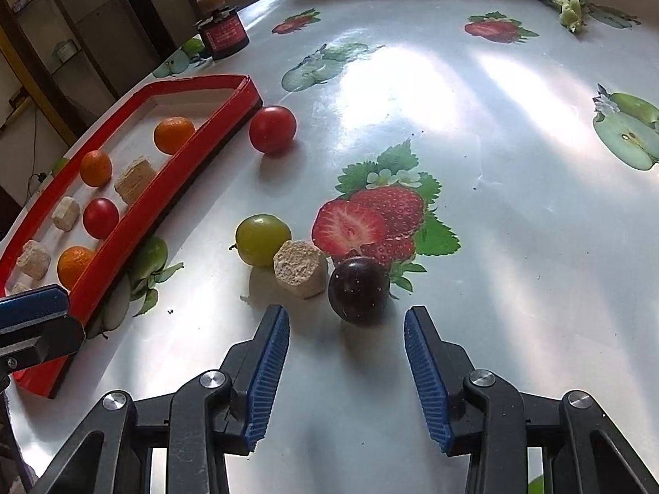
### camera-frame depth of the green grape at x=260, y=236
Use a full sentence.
From the lens, the green grape at x=260, y=236 is about 15.9 cm away.

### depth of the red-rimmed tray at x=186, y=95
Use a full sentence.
From the lens, the red-rimmed tray at x=186, y=95 is about 32.0 cm away.

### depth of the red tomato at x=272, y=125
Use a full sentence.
From the lens, the red tomato at x=272, y=125 is about 21.3 cm away.

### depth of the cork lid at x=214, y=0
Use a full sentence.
From the lens, the cork lid at x=214, y=0 is about 34.0 cm away.

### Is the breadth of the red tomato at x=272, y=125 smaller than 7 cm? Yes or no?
yes

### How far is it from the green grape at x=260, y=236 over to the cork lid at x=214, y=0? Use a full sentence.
The green grape at x=260, y=236 and the cork lid at x=214, y=0 sit about 36.4 cm from each other.

